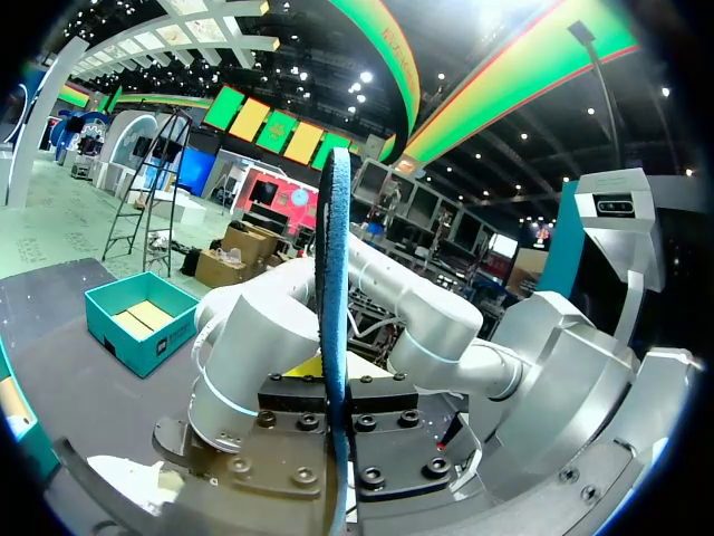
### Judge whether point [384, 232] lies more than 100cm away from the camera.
yes

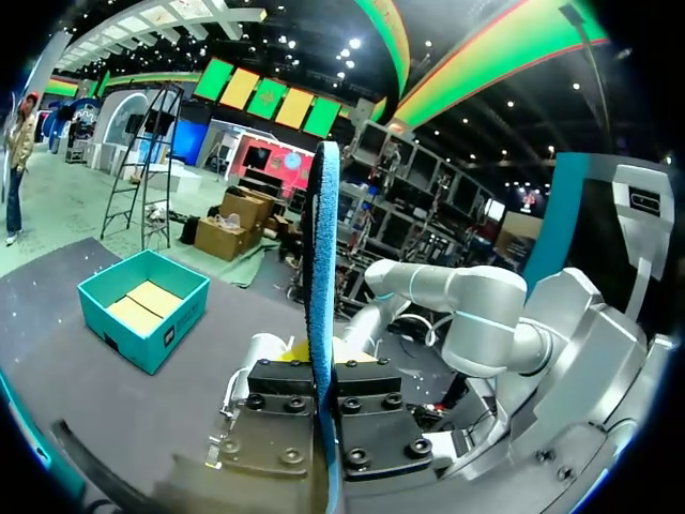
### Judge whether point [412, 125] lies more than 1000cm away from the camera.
no

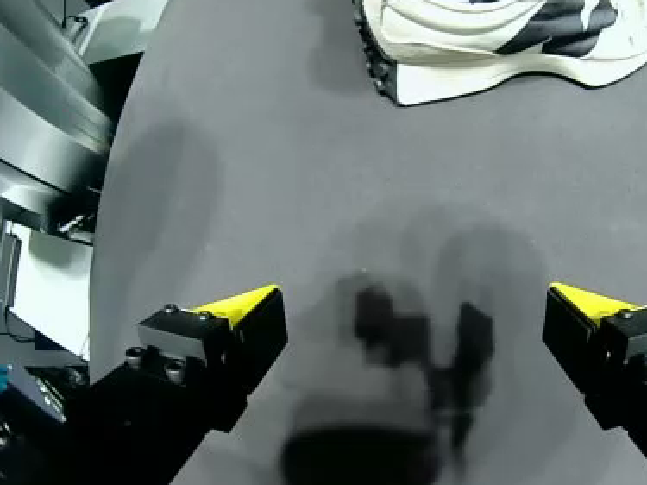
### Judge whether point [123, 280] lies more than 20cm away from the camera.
yes

